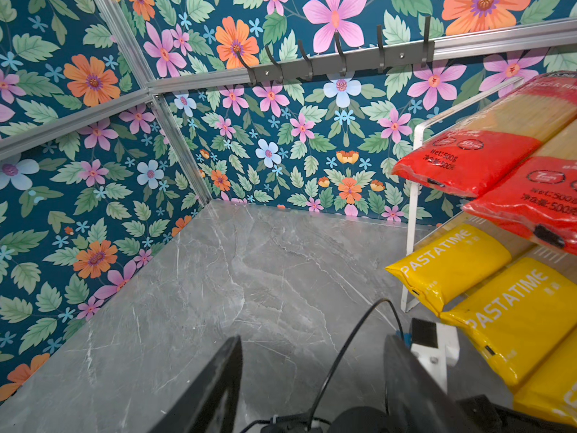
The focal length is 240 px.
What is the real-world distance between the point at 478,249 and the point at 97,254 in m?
0.92

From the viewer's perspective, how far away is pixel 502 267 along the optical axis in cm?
30.9

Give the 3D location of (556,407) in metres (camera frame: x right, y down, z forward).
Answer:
(0.233, 0.157, 0.193)

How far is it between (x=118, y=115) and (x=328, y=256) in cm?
71.4

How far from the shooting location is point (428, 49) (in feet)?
1.30

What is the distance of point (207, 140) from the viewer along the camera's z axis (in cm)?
83.8

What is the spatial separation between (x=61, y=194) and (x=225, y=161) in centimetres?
42.4

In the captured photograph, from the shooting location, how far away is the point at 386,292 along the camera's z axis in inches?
20.32

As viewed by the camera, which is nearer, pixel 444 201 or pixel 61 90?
pixel 444 201

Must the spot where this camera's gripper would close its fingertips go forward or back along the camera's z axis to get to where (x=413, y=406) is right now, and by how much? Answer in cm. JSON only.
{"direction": "back", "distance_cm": 2.6}

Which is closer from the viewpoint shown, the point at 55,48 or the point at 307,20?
the point at 307,20

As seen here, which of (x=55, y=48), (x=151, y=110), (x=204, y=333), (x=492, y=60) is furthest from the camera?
(x=151, y=110)

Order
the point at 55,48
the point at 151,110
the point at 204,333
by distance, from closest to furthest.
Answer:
the point at 204,333
the point at 55,48
the point at 151,110

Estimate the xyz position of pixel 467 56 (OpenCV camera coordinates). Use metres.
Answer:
(0.309, -0.260, 0.382)

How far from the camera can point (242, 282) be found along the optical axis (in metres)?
0.64

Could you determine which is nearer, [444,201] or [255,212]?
[444,201]

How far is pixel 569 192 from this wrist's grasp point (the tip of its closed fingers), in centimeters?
19.4

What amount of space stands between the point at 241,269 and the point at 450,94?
2.026 feet

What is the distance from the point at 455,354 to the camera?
0.746 feet

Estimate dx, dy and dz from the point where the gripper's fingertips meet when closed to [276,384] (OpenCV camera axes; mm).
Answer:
(-26, 234, 350)

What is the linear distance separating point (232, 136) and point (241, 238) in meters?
0.30

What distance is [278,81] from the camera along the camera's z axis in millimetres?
598

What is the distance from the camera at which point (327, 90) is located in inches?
21.98

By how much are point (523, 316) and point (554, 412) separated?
0.281ft

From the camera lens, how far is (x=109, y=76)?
28.06 inches

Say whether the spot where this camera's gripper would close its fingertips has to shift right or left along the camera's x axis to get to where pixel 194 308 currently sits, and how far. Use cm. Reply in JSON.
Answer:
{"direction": "left", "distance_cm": 23.2}

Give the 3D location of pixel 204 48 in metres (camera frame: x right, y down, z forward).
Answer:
(-0.213, -0.405, 0.632)
